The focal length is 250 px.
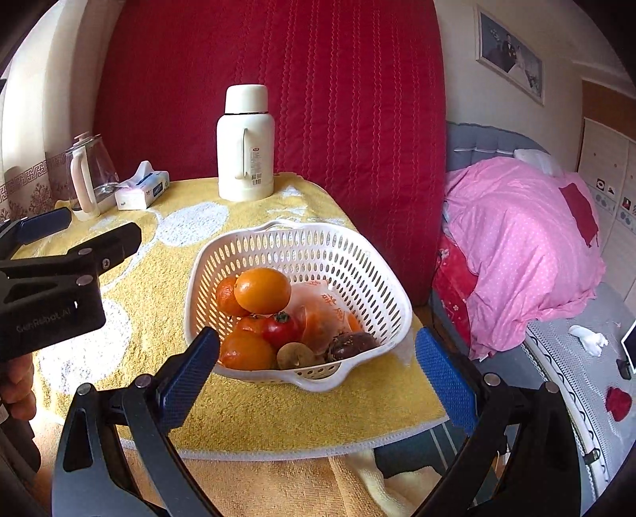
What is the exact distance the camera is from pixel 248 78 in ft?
2.549

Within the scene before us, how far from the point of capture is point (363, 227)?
1.066 meters

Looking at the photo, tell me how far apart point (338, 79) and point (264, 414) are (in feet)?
3.700

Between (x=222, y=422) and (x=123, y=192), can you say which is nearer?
(x=222, y=422)

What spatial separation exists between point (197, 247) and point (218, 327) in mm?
188

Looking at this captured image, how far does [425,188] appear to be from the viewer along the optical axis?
1043mm

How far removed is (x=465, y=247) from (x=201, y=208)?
112.2cm

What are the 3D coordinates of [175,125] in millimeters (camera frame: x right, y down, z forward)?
(-587, -570, 793)

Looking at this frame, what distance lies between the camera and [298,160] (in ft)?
3.080

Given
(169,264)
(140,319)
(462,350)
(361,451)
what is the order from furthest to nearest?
(462,350), (169,264), (140,319), (361,451)

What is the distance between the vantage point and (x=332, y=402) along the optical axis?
0.173 metres

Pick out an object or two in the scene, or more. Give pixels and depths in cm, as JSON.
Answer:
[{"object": "dark round fruit", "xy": [350, 344], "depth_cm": 16.6}, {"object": "red tomato", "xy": [280, 330], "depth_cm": 17.5}, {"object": "tabletop", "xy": [254, 414], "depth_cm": 15.9}, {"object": "white basket", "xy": [370, 259], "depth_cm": 23.0}, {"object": "thin plastic bag", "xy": [322, 314], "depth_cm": 19.5}, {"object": "brownish kiwi", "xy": [294, 356], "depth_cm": 15.8}]

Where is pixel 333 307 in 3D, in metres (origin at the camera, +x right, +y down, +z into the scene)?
(0.016, 0.039, 0.203)

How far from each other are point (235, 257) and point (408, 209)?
99.8 cm

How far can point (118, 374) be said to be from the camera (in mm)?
157

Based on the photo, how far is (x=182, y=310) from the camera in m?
0.238

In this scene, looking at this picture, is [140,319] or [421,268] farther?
[421,268]

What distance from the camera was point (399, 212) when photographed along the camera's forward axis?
41.95 inches
